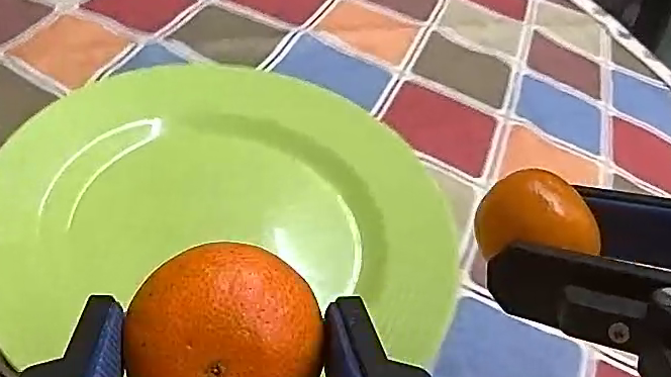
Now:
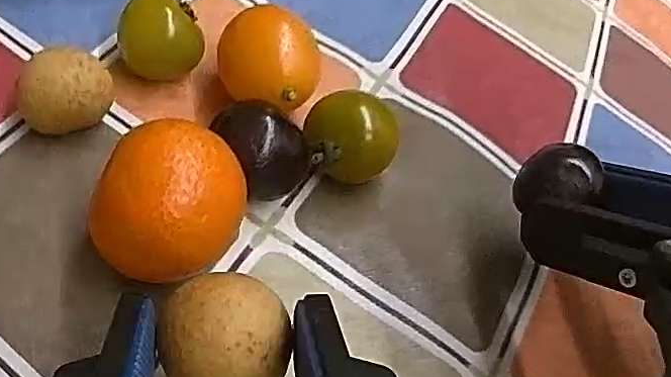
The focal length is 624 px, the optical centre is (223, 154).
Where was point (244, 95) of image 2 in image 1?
out of view
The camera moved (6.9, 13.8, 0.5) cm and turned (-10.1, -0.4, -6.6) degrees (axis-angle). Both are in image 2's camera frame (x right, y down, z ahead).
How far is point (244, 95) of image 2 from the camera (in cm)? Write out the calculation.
Same point in image 1: out of view, so can't triangulate
Depth ~ 17.8 cm
